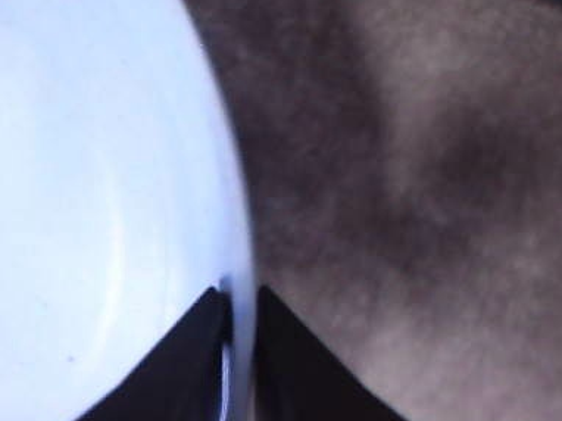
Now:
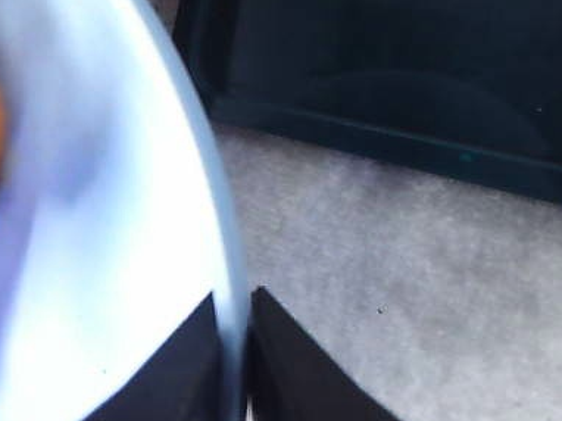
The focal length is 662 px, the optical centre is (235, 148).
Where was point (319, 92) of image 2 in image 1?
out of view
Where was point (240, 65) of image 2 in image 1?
out of view
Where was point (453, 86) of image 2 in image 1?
out of view
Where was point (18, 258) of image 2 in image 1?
out of view
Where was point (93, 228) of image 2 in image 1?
out of view
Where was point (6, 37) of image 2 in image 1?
out of view
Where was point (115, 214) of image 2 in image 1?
out of view
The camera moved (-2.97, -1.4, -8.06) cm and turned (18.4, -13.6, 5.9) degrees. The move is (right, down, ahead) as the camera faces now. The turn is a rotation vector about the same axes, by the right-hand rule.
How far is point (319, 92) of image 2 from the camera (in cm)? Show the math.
Same point in image 1: out of view, so can't triangulate
Estimated depth ≈ 23.5 cm
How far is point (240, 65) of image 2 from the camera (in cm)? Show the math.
Same point in image 1: out of view, so can't triangulate
Estimated depth ≈ 25.9 cm
